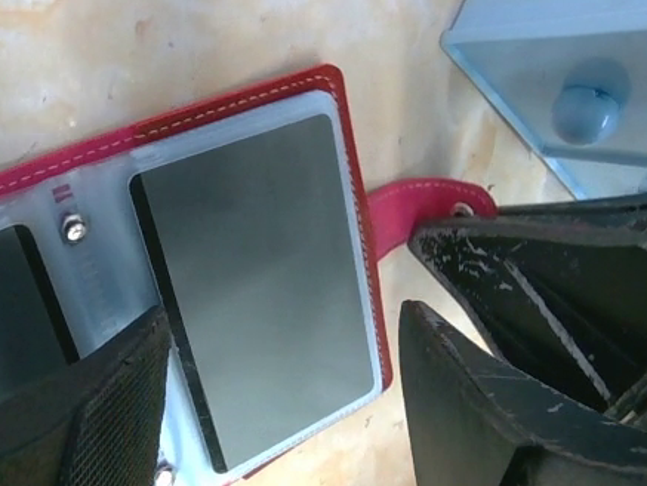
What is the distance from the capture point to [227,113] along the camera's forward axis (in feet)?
0.51

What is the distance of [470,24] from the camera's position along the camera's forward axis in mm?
199

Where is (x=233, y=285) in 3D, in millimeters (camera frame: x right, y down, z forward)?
(-23, 10, 157)

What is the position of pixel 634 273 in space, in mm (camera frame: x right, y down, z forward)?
(74, 7, 156)

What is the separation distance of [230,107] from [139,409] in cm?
7.7

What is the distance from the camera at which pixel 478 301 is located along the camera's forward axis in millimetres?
197

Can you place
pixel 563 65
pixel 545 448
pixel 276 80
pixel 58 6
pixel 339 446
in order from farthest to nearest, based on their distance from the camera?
pixel 339 446 > pixel 563 65 > pixel 276 80 > pixel 58 6 > pixel 545 448

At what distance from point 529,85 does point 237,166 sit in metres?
0.11

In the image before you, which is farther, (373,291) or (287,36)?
(373,291)

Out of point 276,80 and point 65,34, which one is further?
point 276,80

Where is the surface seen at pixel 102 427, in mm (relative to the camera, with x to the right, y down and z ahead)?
(-32, 26, 90)

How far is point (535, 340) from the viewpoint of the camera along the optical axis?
18.4 centimetres

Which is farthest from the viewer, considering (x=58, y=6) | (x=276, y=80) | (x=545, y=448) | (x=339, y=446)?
(x=339, y=446)

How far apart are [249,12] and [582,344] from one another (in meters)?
0.12

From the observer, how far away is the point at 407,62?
197 millimetres

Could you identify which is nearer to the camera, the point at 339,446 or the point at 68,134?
the point at 68,134

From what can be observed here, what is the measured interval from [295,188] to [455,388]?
0.08m

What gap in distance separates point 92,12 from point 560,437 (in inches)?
4.67

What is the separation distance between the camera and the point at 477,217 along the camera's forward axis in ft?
0.64

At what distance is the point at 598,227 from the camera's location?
0.16m

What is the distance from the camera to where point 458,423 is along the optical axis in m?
0.10

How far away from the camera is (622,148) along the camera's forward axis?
0.22 m
